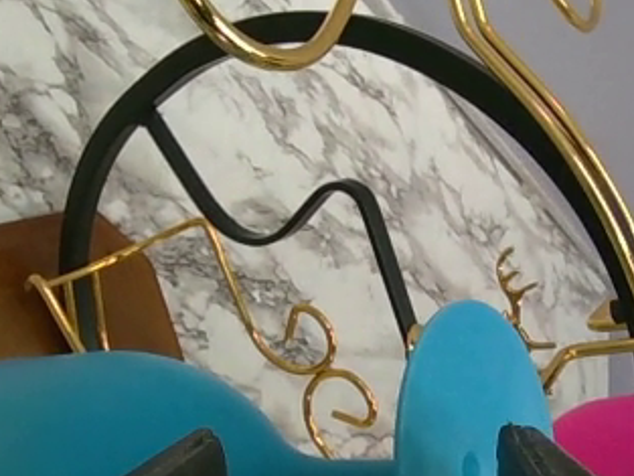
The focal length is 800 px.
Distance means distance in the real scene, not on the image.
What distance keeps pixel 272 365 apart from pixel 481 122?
43.4cm

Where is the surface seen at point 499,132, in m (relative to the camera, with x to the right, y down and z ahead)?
(0.200, -0.114, 0.876)

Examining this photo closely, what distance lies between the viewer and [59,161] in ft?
1.413

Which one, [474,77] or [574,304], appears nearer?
[474,77]

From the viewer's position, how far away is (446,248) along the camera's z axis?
733 millimetres

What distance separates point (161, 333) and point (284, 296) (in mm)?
124

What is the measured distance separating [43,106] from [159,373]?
0.853 feet

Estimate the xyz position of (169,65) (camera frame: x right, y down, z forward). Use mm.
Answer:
(-53, -62, 309)

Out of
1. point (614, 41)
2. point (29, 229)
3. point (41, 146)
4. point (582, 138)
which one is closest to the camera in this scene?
point (582, 138)

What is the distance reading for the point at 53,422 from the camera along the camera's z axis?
204mm

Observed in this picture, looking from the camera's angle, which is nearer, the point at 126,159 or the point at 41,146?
the point at 41,146

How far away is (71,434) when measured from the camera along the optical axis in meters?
0.200

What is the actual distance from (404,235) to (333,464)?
1.639ft

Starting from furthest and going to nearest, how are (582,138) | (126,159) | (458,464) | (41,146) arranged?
(126,159) > (41,146) > (582,138) > (458,464)

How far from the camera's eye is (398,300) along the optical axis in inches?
11.02

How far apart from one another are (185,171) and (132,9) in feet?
0.684

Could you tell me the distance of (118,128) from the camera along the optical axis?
0.332m

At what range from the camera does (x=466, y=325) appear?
0.541 feet

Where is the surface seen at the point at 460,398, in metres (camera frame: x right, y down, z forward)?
(0.030, 0.033, 0.159)

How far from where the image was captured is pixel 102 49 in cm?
47.0

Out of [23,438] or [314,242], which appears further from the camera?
[314,242]

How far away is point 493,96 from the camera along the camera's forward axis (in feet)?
0.787
